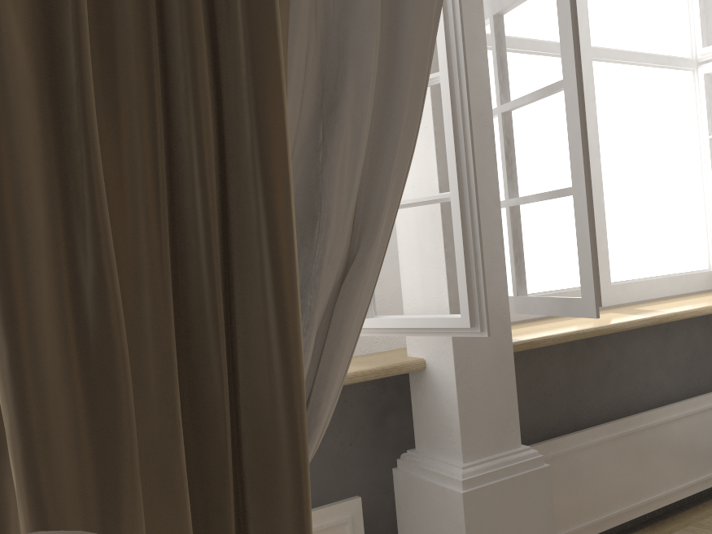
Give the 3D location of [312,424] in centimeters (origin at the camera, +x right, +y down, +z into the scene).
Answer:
(-7, 26, 117)

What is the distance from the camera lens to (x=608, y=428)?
2447 millimetres

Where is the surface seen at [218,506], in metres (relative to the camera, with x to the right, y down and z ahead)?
(-0.20, 0.35, 1.06)

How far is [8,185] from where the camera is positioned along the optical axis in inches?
32.6

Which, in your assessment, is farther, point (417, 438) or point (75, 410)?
point (417, 438)

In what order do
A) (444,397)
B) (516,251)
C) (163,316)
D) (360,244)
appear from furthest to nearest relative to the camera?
(516,251), (444,397), (360,244), (163,316)

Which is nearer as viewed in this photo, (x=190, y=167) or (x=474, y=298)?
(x=190, y=167)

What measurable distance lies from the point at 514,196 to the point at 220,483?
1.34 m

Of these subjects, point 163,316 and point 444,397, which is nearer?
point 163,316

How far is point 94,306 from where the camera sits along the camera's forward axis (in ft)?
2.96

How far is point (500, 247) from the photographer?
1.89m

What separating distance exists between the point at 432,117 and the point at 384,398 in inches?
32.7

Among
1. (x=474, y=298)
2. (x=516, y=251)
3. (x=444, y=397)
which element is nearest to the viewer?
(x=474, y=298)

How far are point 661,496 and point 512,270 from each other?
114 centimetres

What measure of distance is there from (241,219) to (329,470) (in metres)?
1.15

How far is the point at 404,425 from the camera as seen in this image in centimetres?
215

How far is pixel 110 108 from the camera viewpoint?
981 mm

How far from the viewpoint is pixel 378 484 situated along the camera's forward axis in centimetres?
209

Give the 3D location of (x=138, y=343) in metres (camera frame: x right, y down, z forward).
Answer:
(-0.30, 0.10, 0.99)

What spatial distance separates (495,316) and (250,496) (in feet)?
3.23

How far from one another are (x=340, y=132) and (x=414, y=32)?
261 millimetres

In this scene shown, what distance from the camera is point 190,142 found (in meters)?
1.03

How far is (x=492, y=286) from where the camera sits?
1.87 metres
